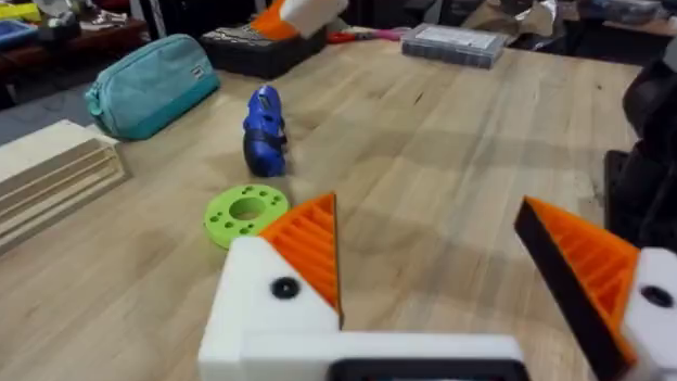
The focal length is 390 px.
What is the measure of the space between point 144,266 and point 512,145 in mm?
483

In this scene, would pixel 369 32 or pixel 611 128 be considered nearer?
pixel 611 128

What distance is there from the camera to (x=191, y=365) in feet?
0.983

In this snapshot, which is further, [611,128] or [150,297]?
[611,128]

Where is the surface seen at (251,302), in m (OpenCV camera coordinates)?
(-0.031, 0.040, 0.141)

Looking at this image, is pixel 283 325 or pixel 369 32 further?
pixel 369 32

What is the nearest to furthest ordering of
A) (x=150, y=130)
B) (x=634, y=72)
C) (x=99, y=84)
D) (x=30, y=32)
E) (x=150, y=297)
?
(x=150, y=297), (x=99, y=84), (x=150, y=130), (x=634, y=72), (x=30, y=32)

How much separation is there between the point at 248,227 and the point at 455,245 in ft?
0.684

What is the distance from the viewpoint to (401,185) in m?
0.483

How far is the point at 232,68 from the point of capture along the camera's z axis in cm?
76.5

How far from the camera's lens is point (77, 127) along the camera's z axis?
492mm

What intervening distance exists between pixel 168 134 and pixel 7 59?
3.095 ft

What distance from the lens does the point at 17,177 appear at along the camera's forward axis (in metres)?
0.413

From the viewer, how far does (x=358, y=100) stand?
0.670 metres

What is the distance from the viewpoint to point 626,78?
0.740 meters

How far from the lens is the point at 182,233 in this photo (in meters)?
0.415

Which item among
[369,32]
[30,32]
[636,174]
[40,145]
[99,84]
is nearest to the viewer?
[636,174]

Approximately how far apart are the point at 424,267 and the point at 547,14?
4.245ft

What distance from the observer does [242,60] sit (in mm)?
739

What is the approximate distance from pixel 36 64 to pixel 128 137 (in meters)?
0.979

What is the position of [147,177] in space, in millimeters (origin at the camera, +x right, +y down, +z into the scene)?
(-242, -16, 497)

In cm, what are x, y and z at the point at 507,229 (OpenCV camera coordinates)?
(17.9, 4.1, 42.0)

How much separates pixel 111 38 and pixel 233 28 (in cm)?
82.1
